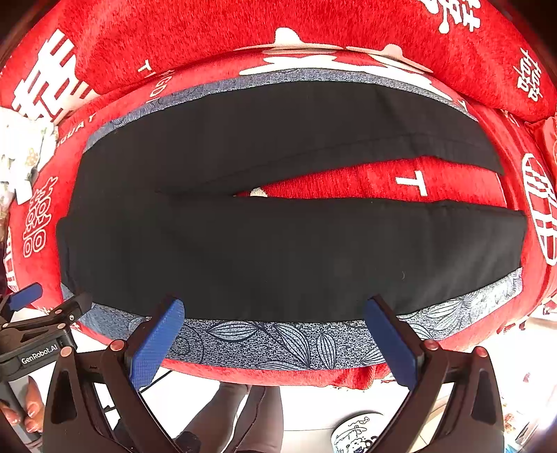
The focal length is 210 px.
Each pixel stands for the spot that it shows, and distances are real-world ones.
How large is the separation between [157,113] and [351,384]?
17.45 inches

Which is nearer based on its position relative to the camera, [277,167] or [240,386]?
[277,167]

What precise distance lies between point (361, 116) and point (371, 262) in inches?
6.63

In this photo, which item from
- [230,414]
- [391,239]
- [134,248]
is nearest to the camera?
[391,239]

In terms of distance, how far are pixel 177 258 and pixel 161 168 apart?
0.114 m

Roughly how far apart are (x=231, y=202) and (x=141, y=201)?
11.4cm

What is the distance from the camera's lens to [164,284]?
192mm

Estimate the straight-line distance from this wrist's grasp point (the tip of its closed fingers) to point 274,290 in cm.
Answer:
5.0

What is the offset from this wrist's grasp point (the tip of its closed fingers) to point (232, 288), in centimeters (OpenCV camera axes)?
(-3.8, 0.8, 5.4)

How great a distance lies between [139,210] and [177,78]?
0.278m

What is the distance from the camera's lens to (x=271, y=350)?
0.180 meters

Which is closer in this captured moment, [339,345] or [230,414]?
[339,345]

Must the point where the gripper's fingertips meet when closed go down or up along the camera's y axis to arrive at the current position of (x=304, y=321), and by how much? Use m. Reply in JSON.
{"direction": "down", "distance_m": 0.037}

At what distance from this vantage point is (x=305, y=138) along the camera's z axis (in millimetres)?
206

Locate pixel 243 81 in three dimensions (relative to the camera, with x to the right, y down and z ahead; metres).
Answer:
(-0.042, -0.216, 0.239)

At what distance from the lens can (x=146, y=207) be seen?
0.205 m

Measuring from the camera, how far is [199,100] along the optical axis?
0.240m

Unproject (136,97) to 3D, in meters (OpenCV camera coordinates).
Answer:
(-0.275, -0.279, 0.295)

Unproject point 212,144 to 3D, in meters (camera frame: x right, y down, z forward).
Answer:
(-0.069, -0.104, 0.218)

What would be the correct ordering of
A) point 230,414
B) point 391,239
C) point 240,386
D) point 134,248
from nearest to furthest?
point 391,239
point 134,248
point 230,414
point 240,386

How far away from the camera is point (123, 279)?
0.203m

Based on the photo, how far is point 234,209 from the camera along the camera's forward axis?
0.189 metres

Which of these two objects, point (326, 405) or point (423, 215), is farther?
point (326, 405)

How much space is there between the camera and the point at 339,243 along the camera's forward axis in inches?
6.91

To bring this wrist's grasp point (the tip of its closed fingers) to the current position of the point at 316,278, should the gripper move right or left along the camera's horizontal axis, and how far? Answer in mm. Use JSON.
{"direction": "right", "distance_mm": 35}

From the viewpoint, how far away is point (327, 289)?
17.3 cm

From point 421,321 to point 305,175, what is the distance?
0.613 ft
